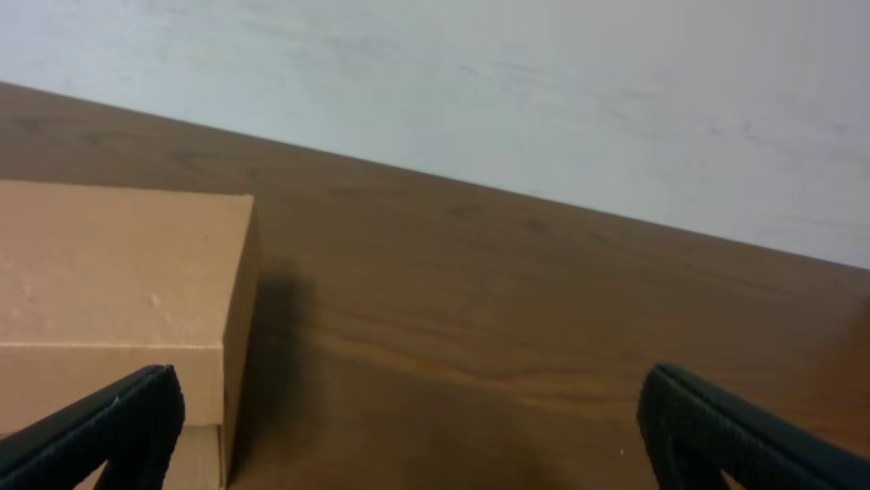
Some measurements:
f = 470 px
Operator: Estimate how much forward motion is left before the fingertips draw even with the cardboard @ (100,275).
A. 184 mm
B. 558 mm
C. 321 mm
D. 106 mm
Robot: D. 106 mm
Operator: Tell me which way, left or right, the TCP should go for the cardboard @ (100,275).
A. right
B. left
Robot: B. left
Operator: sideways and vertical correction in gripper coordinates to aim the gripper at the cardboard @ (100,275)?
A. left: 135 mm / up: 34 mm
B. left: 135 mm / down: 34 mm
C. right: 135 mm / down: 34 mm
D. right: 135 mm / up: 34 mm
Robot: B. left: 135 mm / down: 34 mm
